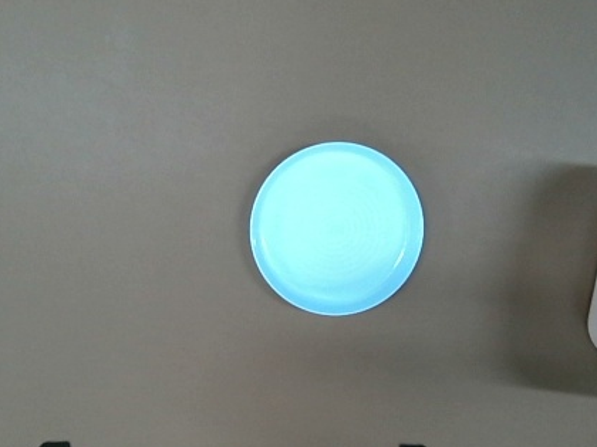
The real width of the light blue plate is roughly 7.2 in.
